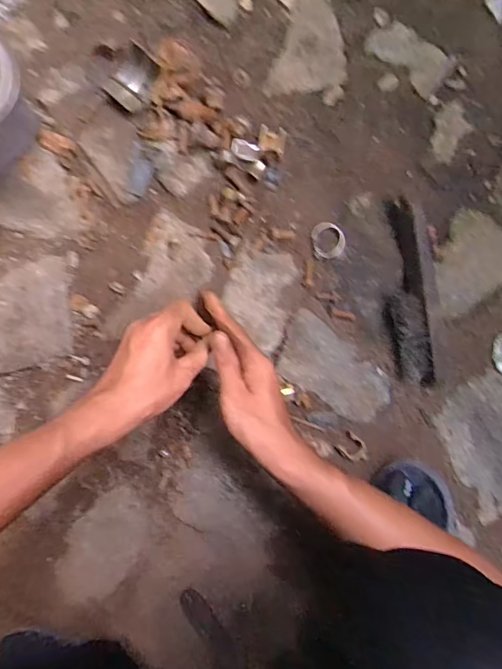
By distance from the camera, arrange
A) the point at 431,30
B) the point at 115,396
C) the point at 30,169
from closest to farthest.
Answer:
the point at 115,396 → the point at 30,169 → the point at 431,30

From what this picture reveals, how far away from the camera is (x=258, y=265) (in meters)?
0.567

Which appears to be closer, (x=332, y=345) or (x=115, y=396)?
(x=115, y=396)

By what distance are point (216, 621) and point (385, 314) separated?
0.439 meters

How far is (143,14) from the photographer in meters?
0.550

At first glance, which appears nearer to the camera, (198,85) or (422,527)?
(422,527)

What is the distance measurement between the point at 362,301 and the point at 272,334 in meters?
0.120

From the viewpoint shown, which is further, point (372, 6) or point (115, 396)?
point (372, 6)

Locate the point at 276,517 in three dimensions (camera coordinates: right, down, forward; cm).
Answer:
(3.2, 22.6, 56.9)

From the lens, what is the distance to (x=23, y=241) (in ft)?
1.871

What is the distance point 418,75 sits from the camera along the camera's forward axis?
0.567 m

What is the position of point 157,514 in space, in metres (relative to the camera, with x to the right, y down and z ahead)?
(-0.117, 0.226, 0.576)

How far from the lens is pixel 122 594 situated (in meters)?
0.571

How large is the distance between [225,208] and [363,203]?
0.171m

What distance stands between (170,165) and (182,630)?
1.884ft

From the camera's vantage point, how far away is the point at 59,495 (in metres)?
0.559

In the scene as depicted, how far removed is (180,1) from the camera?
21.60 inches

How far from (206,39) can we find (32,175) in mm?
266

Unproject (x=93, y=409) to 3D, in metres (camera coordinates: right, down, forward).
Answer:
(-0.117, 0.056, 0.343)

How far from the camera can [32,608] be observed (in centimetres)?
56.4

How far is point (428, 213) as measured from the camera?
58.0 centimetres

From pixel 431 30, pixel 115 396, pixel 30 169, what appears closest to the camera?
pixel 115 396

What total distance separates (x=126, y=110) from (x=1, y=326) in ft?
0.975
